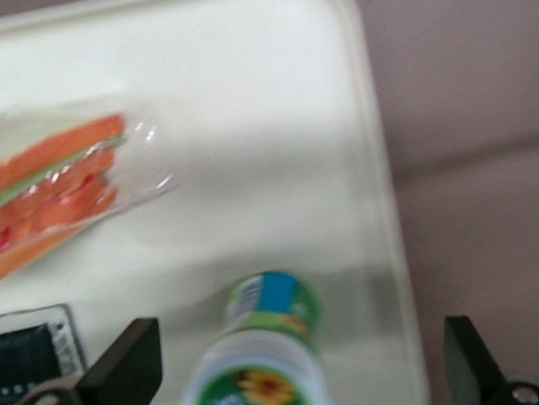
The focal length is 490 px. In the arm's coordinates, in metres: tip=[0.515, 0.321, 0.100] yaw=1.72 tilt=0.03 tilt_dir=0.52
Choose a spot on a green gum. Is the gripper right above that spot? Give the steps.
Green gum: pixel (258, 375)
Where the gripper would land: (317, 224)
Offset right in the image: about -0.020 m
Offset up in the image: about -0.032 m
Image right, in the arm's axes = (cos(yaw), sin(yaw)) = (cos(1.72), sin(1.72)) = (-0.149, 0.989)
Image up, in the arm's axes = (-sin(yaw), cos(yaw)) = (-0.989, -0.149)
Move = offset right * image right + offset up * image up = -0.020 * (-0.149, 0.989) + (-0.032) * (-0.989, -0.149) = (0.035, -0.015) m
Target = tip + move = (0.515, 0.321) + (0.035, -0.015) = (0.550, 0.306) m
Distance to move = sqrt(0.035^2 + (-0.015)^2) = 0.038 m
Lined up (within 0.02 m)? 0.038 >= 0.02, so no
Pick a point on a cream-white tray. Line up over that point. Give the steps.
Cream-white tray: pixel (243, 68)
Where the gripper would land: (317, 224)
Offset right in the image: about -0.035 m
Offset up in the image: about 0.082 m
Image right, in the arm's axes = (cos(yaw), sin(yaw)) = (cos(1.72), sin(1.72)) = (-0.149, 0.989)
Image up, in the arm's axes = (-sin(yaw), cos(yaw)) = (-0.989, -0.149)
Move = offset right * image right + offset up * image up = -0.035 * (-0.149, 0.989) + 0.082 * (-0.989, -0.149) = (-0.076, -0.047) m
Target = tip + move = (0.515, 0.321) + (-0.076, -0.047) = (0.439, 0.274) m
Distance to move = sqrt((-0.076)^2 + (-0.047)^2) = 0.089 m
Already lined up (within 0.02 m)? 0.089 >= 0.02, so no
